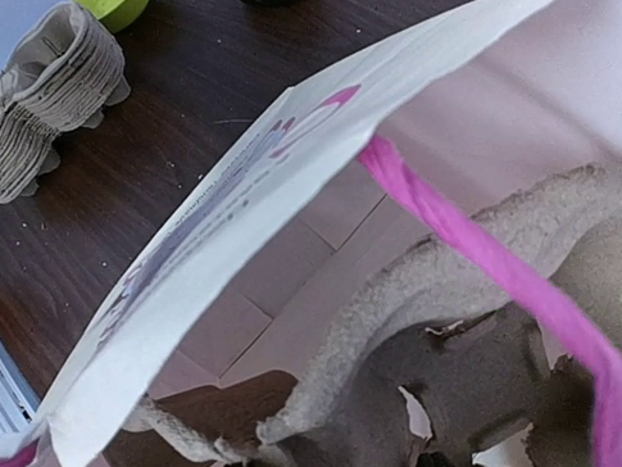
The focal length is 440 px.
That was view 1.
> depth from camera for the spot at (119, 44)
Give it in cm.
45.4 cm
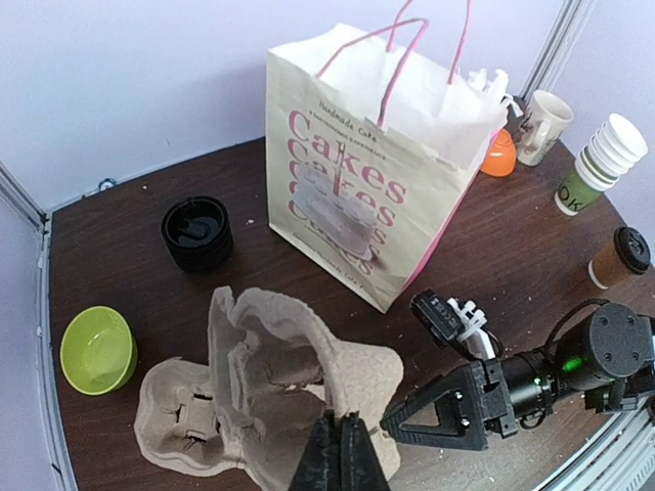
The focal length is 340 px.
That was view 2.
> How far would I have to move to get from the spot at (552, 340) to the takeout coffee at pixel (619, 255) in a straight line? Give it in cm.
30.2 cm
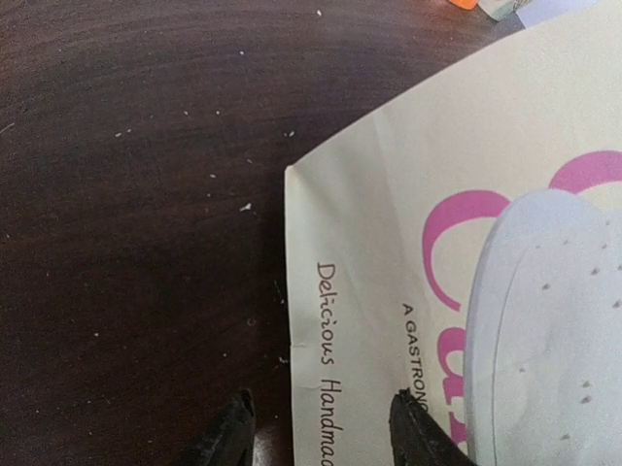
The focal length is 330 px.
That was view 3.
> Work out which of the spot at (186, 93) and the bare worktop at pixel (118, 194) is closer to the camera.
The bare worktop at pixel (118, 194)
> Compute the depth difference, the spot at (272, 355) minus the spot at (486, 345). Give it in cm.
6.8 cm
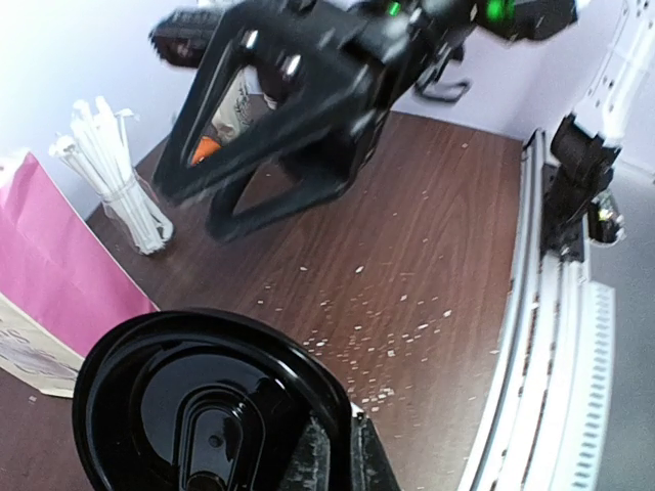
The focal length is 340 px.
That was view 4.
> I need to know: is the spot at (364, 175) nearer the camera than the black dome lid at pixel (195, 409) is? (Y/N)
N
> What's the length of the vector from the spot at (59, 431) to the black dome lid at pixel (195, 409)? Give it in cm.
41.8 cm
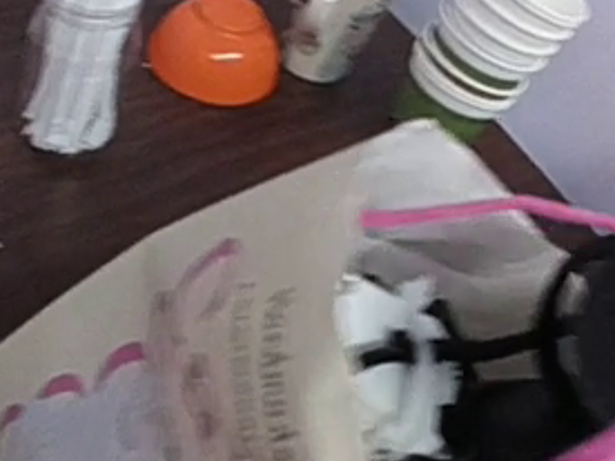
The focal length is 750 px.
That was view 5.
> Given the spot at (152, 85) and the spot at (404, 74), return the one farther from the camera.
The spot at (404, 74)
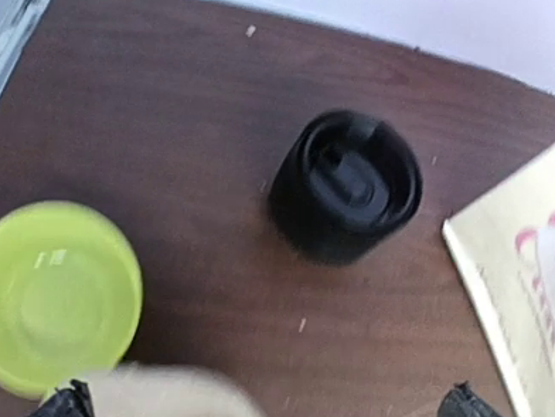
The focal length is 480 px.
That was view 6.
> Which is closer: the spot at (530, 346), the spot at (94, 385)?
The spot at (94, 385)
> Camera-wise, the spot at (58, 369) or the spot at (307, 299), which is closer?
The spot at (58, 369)
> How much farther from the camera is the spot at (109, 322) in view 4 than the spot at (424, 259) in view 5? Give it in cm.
4.7 cm
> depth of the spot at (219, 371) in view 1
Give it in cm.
33.4 cm
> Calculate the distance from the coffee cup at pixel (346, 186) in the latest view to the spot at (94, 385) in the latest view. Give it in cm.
19.9 cm
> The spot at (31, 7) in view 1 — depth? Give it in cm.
49.0 cm
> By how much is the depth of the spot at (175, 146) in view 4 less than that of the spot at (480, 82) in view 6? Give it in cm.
35.5 cm
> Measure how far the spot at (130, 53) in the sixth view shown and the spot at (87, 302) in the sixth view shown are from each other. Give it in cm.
22.1 cm
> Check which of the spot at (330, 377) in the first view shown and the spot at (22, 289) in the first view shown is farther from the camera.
The spot at (22, 289) in the first view shown
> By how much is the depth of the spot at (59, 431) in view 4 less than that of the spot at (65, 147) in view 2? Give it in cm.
13.2 cm
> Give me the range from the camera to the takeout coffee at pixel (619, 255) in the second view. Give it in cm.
42.5 cm
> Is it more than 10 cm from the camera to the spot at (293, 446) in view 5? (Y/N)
Y
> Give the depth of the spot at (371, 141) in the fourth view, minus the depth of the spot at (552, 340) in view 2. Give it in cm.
-11.3 cm
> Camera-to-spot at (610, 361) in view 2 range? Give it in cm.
17.9 cm
